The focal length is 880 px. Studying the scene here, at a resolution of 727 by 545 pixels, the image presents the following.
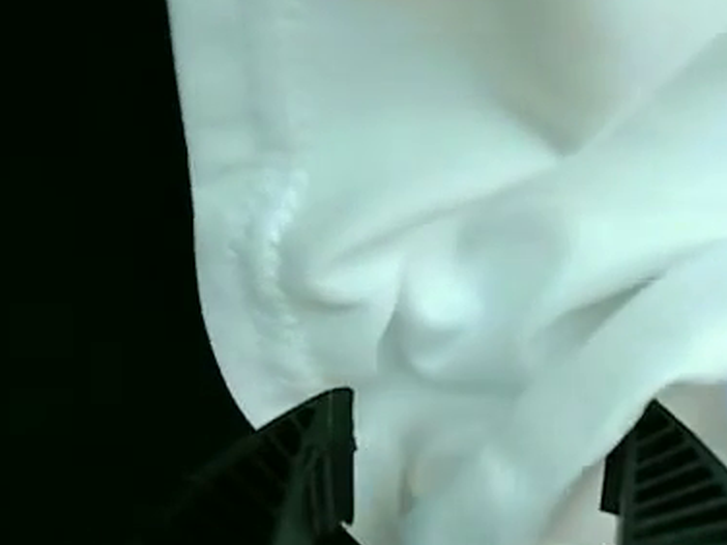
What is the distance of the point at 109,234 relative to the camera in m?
0.16

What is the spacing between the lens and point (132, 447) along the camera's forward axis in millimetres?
178

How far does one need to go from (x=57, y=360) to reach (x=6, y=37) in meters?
0.06

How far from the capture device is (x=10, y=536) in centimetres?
18.9

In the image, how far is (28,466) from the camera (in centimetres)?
18.1

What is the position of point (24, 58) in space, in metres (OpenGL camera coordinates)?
(-0.053, 0.034, -0.144)

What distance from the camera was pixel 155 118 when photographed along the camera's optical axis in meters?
0.15

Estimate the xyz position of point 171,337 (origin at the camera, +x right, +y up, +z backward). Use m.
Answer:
(-0.036, -0.012, -0.166)

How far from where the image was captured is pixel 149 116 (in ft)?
0.48

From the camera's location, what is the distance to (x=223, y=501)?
4.62 inches

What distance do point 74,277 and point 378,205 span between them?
0.184 ft

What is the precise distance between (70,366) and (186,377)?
22 mm

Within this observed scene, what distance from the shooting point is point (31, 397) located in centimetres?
17.3

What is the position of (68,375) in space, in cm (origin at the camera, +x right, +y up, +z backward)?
(-5.6, -2.0, -17.1)

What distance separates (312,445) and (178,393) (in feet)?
0.15

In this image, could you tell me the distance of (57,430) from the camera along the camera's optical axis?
0.18m
